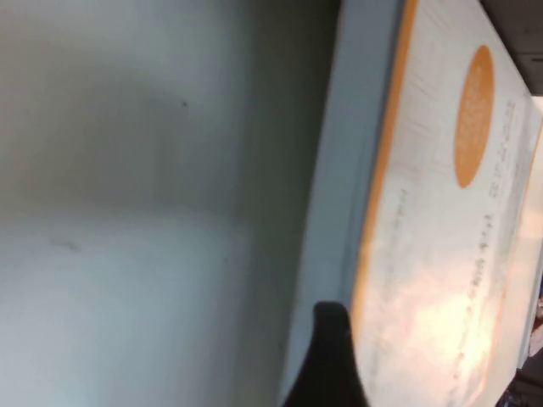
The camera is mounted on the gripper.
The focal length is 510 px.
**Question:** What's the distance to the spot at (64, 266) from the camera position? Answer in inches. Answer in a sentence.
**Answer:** The spot at (64, 266) has a depth from the camera of 4.4 in.

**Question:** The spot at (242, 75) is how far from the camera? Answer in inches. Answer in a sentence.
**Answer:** The range from the camera to the spot at (242, 75) is 6.1 in.

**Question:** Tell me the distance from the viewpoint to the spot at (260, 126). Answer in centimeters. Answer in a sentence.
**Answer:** In camera coordinates, the spot at (260, 126) has a depth of 16.7 cm.

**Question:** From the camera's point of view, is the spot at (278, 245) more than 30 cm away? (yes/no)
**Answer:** no

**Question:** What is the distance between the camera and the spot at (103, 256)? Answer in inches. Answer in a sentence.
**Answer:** In this image, the depth of the spot at (103, 256) is roughly 4.8 in.

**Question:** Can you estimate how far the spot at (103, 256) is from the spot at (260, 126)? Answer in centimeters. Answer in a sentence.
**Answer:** As the crow flies, the spot at (260, 126) to the spot at (103, 256) is 7.0 cm.

